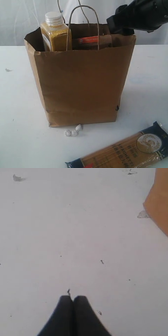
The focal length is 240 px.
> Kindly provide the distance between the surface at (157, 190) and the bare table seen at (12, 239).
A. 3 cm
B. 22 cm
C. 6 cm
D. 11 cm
B
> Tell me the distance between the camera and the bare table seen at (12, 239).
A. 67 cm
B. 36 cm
B
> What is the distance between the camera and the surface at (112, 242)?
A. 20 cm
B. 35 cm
B
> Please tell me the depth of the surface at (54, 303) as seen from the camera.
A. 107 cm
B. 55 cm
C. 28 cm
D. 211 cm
C
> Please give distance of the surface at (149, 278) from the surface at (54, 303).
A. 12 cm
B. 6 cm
A
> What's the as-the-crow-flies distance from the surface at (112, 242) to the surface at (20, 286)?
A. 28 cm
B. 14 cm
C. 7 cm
B
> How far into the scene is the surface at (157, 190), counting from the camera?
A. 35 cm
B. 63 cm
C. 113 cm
A
